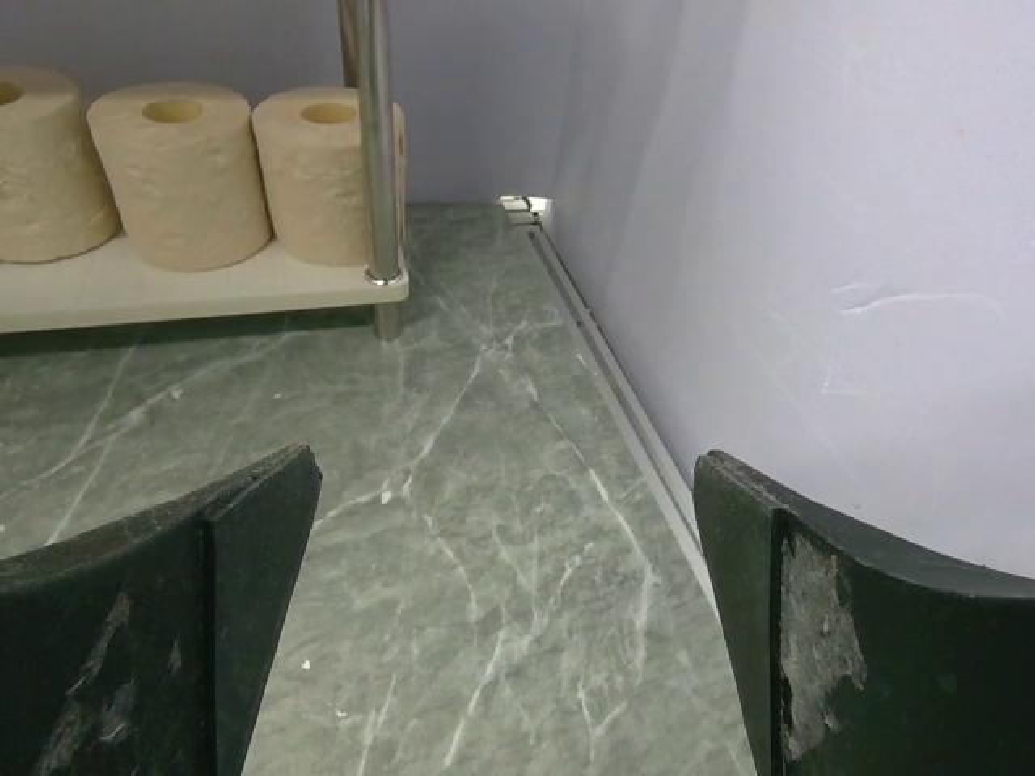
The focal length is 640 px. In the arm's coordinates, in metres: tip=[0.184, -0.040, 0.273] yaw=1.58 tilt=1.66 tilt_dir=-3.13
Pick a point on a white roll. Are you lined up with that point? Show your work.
White roll: pixel (308, 128)
Going straight down, the gripper lands at: (476, 765)
Gap right in the picture ≈ -0.155 m
Gap up in the picture ≈ 0.373 m
Picture right, in the arm's axes = (cos(yaw), sin(yaw)) = (cos(1.58), sin(1.58)) = (-0.009, 1.000)
Picture up, in the arm's axes = (-sin(yaw), cos(yaw)) = (-1.000, -0.009)
Move = gap right × picture right + gap up × picture up = -0.155 × (-0.009, 1.000) + 0.373 × (-1.000, -0.009) = (-0.372, -0.158) m
Goal = tip + move = (0.184, -0.040) + (-0.372, -0.158) = (-0.188, -0.198) m
Distance to move = √((-0.372)² + (-0.158)²) = 0.404 m
Lined up (within 0.02 m)? 0.404 ≥ 0.02, so no
